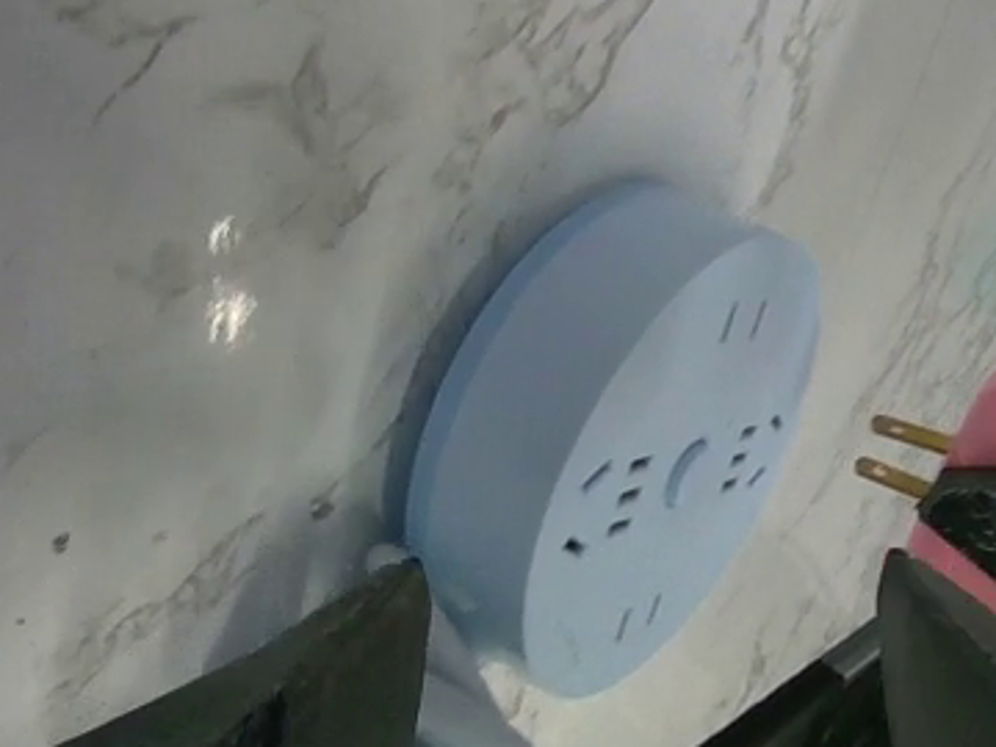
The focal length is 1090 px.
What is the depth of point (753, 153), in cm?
23.7
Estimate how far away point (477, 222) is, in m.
0.178
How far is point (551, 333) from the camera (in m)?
0.178
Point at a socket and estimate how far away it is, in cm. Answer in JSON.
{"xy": [621, 441], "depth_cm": 18.6}
